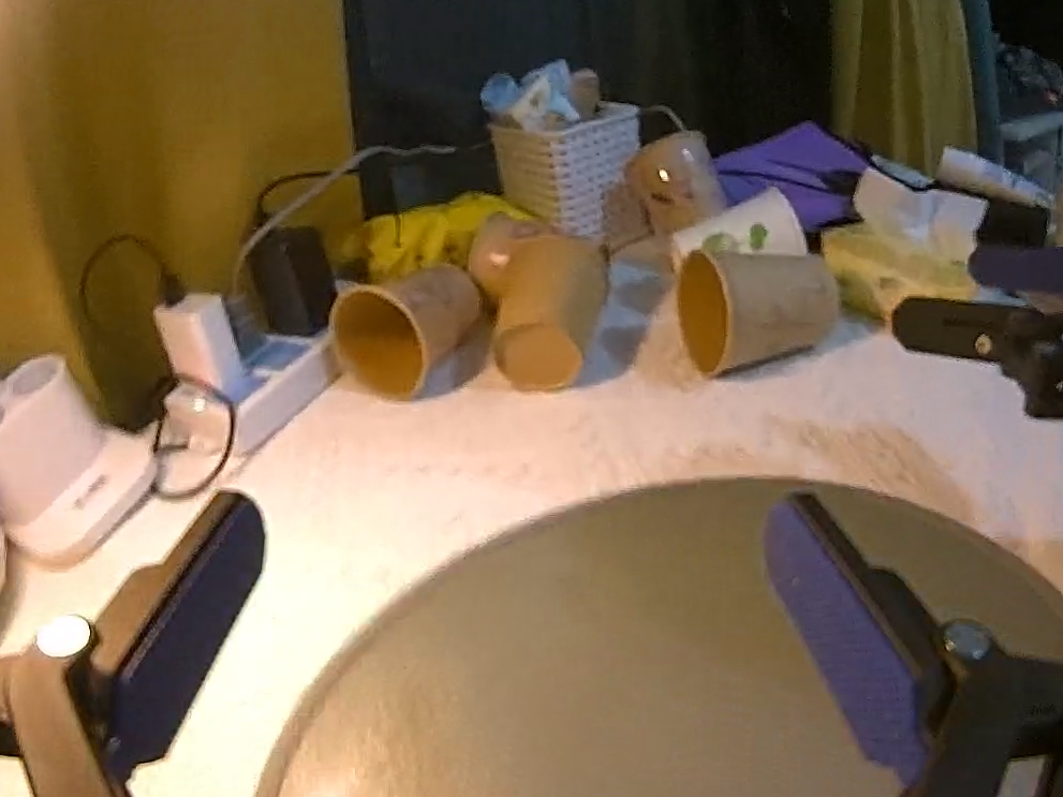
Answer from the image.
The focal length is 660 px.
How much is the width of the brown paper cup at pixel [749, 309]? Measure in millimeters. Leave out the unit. 60
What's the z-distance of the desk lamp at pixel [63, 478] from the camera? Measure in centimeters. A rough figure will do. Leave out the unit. 31
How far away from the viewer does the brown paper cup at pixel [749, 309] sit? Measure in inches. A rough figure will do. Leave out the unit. 13
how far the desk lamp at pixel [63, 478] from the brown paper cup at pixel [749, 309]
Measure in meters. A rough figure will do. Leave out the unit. 0.40
